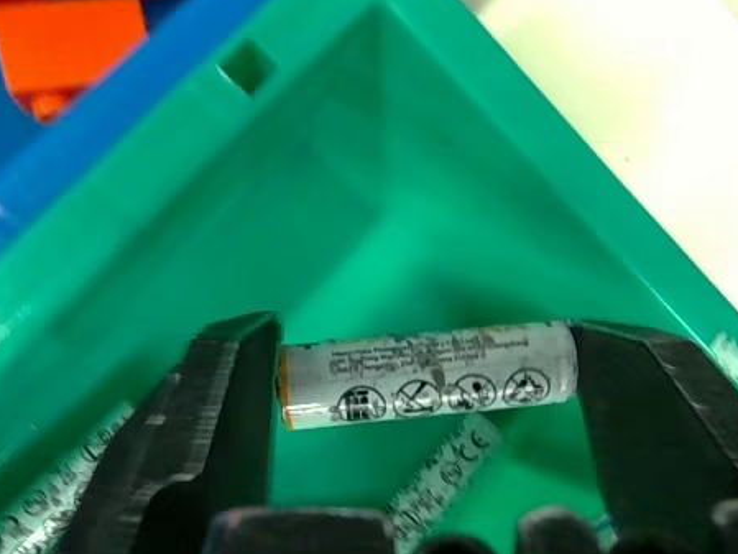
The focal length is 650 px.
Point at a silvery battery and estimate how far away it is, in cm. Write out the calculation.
Location: (426, 373)
Opposite edges: (424, 333), (432, 415)
Size in pixels = sqrt((432 - 424)^2 + (415 - 333)^2) = 82 px
Physical size ≈ 1.4 cm
Distance = focal length * physical size / size in pixels = 650 * 1.4 / 82 = 11.1 cm
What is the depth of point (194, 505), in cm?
6.4
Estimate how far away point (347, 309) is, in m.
0.17
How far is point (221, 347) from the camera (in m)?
0.09
